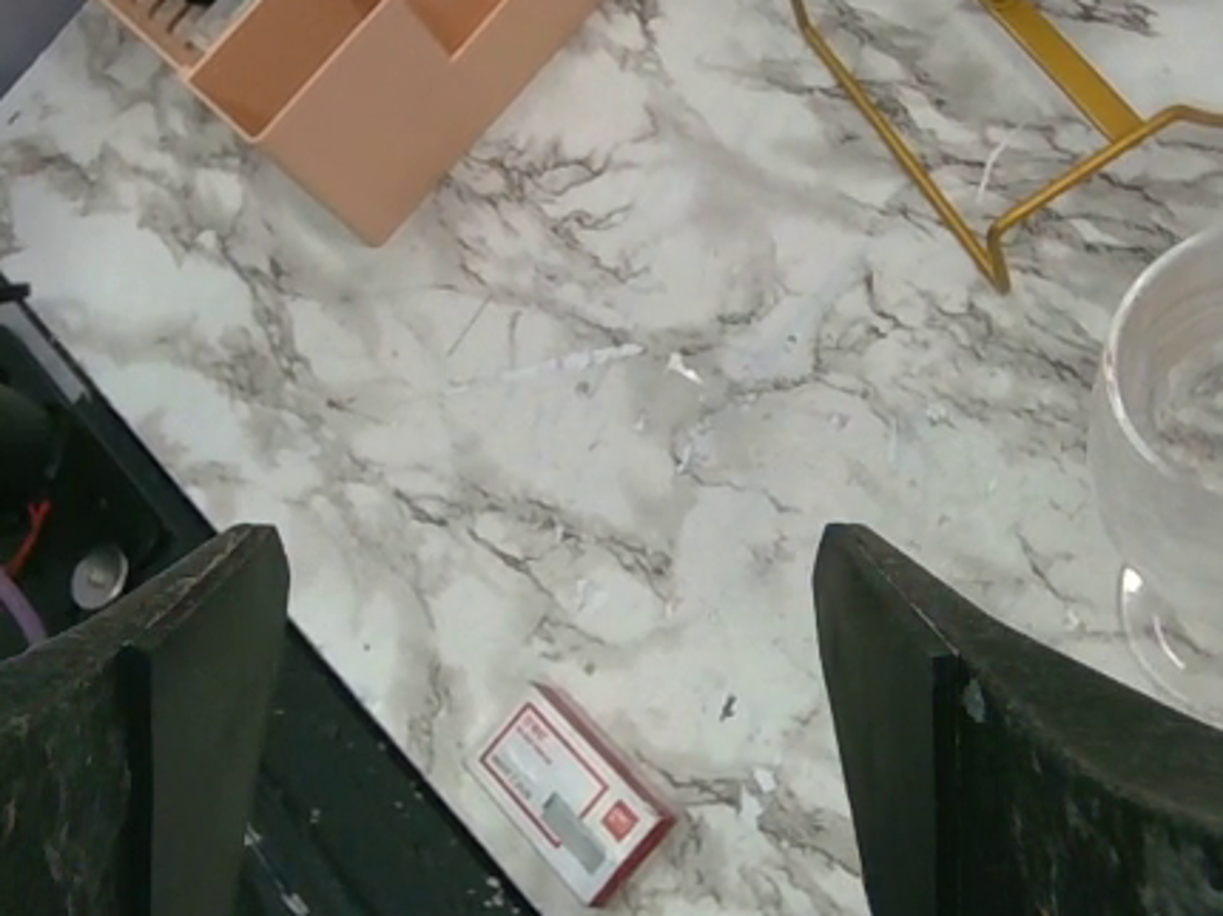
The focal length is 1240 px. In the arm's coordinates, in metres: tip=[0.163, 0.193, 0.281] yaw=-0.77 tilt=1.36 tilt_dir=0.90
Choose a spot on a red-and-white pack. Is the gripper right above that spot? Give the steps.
Red-and-white pack: pixel (553, 769)
Where the gripper would land: (941, 822)
Offset right in the picture ≈ -0.122 m
Offset up in the picture ≈ 0.022 m
Picture right, in the arm's axes = (cos(yaw), sin(yaw)) = (cos(-0.77), sin(-0.77)) = (0.718, -0.696)
Picture up, in the arm's axes = (-sin(yaw), cos(yaw)) = (0.696, 0.718)
Move = offset right × picture right + offset up × picture up = -0.122 × (0.718, -0.696) + 0.022 × (0.696, 0.718) = (-0.072, 0.101) m
New position = tip + move = (0.163, 0.193) + (-0.072, 0.101) = (0.091, 0.294) m
Distance to move = √((-0.072)² + 0.101²) = 0.124 m
Lined up (within 0.02 m)? 0.124 ≥ 0.02, so no
